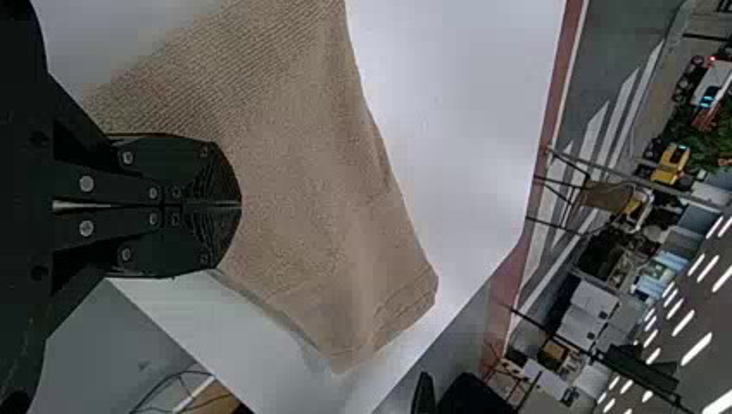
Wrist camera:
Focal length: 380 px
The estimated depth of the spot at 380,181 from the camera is 1.1 ft.
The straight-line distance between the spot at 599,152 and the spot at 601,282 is 13.5 ft.
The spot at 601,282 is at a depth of 25.6 ft.
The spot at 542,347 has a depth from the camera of 24.5 ft.
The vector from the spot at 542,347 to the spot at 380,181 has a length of 27.8 ft.
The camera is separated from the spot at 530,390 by 17.7 ft.
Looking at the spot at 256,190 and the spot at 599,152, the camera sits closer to the spot at 256,190.
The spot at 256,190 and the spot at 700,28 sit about 25.8 ft from each other.
